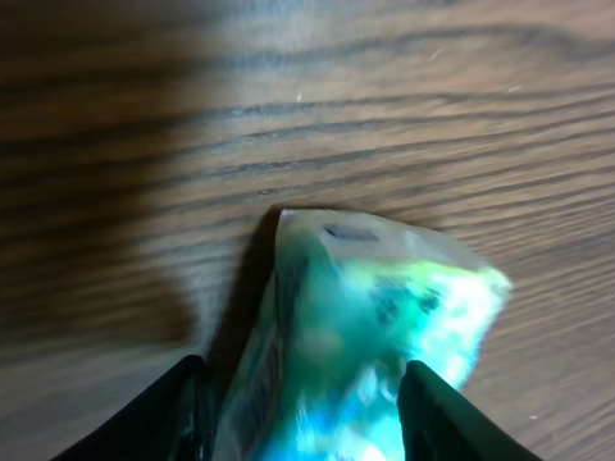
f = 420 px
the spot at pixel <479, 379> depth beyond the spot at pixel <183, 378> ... 0.07 metres
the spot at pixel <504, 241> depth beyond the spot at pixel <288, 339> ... 0.04 metres
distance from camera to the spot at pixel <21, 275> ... 0.08 metres
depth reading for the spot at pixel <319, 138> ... 0.09 metres
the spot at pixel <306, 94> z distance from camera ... 0.09 metres
